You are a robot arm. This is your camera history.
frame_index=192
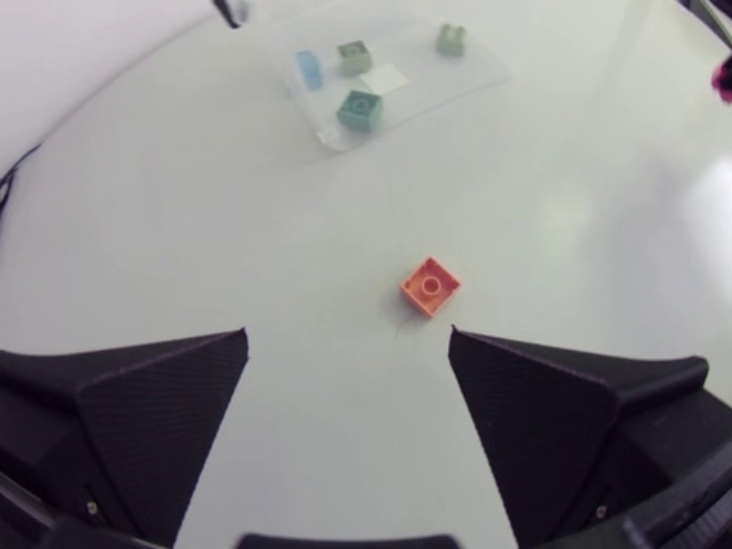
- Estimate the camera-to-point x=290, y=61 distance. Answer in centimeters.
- 34.7 centimeters
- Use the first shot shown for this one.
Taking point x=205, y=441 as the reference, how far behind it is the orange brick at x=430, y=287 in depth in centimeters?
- 16.8 centimeters
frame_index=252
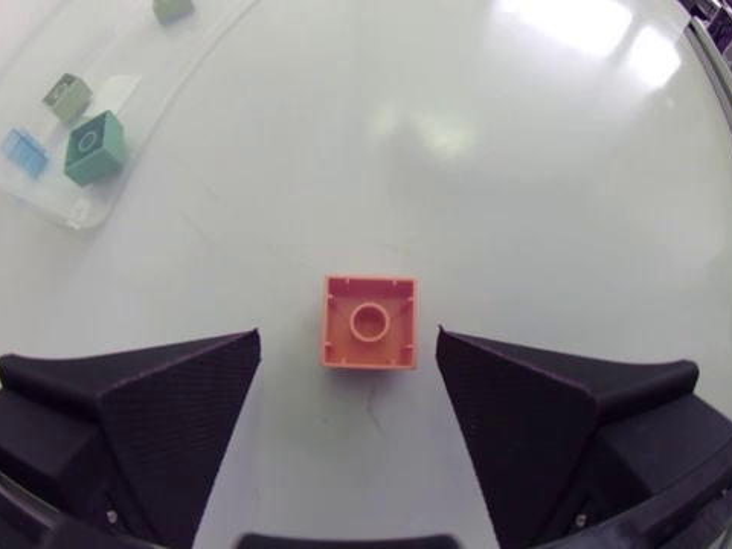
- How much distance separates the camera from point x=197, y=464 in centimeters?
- 6.6 centimeters
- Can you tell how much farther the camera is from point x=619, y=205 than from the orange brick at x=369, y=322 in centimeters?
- 3.2 centimeters
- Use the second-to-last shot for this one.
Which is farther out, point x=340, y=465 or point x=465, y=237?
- point x=465, y=237
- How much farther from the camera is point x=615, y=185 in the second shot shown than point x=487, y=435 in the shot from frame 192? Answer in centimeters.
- 7.1 centimeters
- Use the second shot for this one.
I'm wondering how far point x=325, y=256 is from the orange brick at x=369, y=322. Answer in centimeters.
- 3.8 centimeters
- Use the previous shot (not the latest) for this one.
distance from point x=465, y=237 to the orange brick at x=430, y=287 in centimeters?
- 5.4 centimeters
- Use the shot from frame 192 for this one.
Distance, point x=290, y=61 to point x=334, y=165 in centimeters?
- 17.3 centimeters
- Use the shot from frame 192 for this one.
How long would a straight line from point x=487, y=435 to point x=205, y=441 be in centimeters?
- 7.5 centimeters
